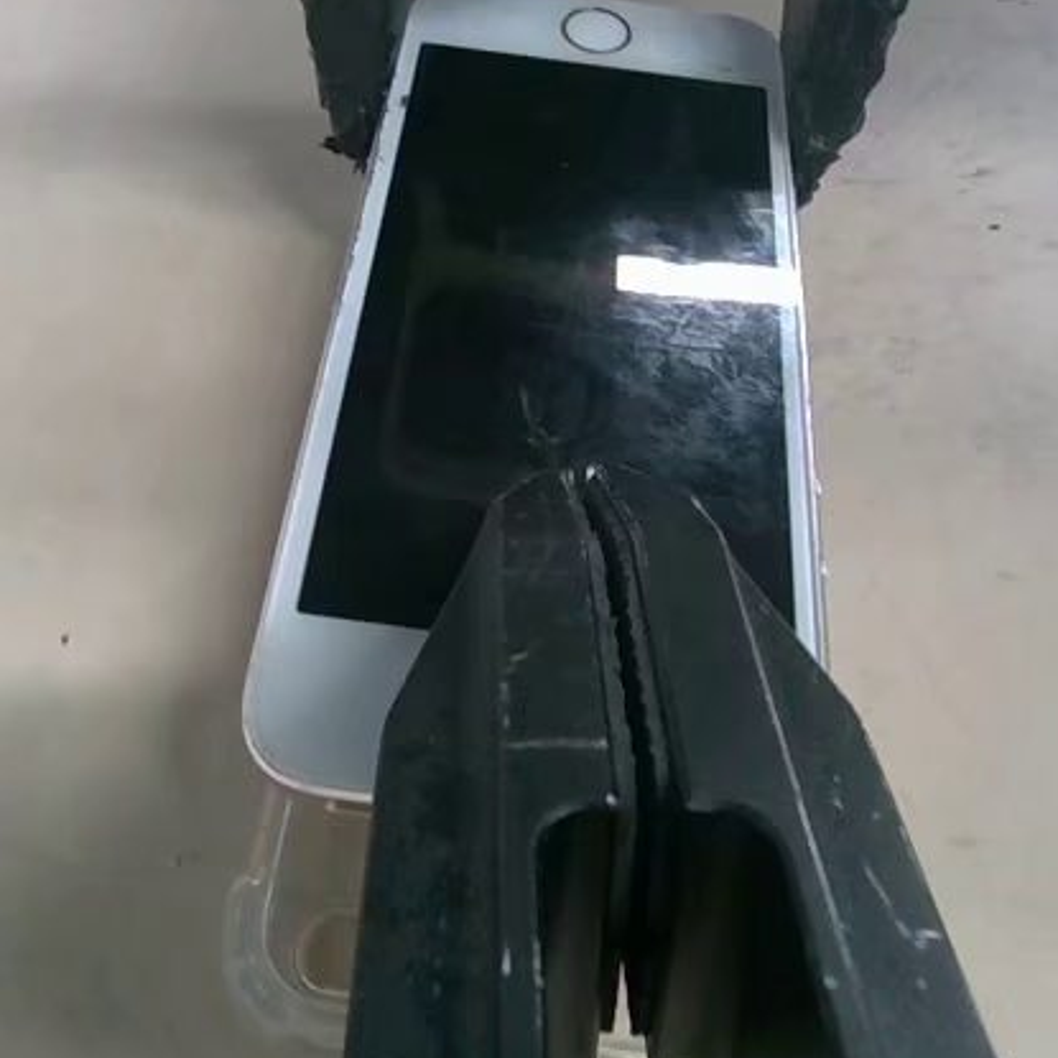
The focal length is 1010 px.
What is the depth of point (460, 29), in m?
0.14
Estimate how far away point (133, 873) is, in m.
0.11
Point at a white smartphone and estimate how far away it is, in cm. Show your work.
Location: (569, 294)
Edge pixels: (319, 376), (808, 446)
Size in the image = √((808 − 319)² + (446 − 376)²) = 494 px
Physical size ≈ 5.7 cm
Depth = focal length × physical size / size in the image = 1010 × 5.7 / 494 = 11.7 cm
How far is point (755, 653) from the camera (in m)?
0.07
